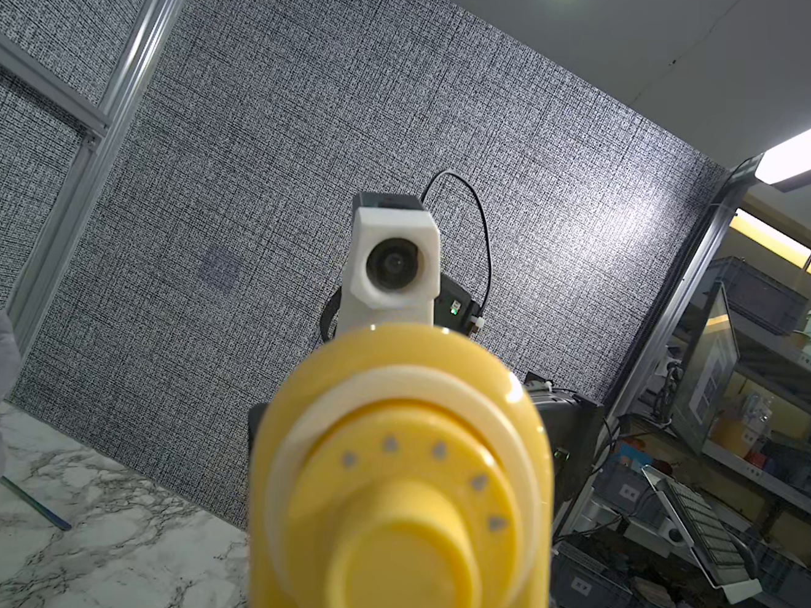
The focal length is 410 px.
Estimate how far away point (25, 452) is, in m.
0.575
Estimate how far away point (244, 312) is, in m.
0.728
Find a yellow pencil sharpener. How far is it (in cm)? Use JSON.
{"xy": [402, 465], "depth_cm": 5.6}
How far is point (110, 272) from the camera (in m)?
0.717
